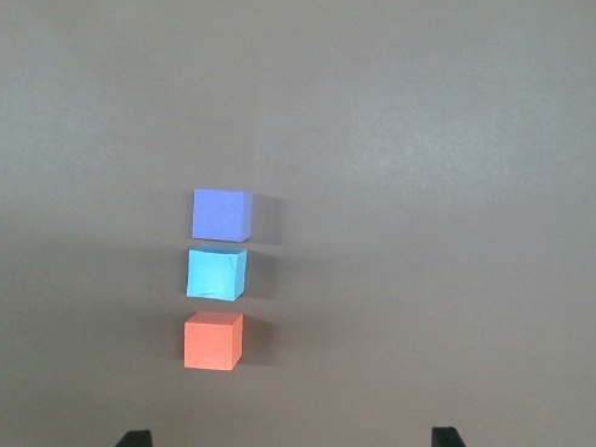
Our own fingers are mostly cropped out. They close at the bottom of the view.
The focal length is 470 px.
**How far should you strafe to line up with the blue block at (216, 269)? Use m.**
left: 0.117 m

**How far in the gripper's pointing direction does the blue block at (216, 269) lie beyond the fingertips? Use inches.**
about 16.6 in

